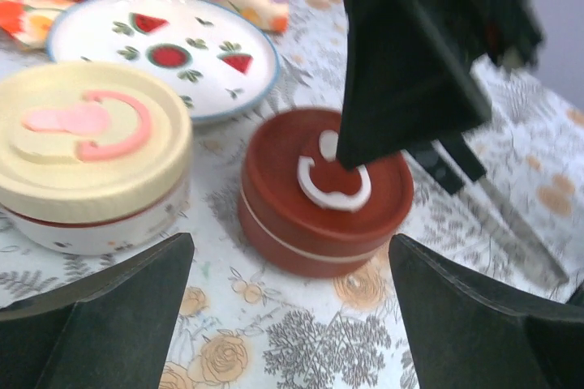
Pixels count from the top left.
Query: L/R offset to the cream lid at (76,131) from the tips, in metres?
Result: 0.120 metres left.
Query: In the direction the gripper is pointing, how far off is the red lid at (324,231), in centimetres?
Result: About 3.1 centimetres.
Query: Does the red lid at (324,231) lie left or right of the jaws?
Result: Right.
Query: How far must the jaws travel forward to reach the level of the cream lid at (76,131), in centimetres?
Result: About 6.9 centimetres.
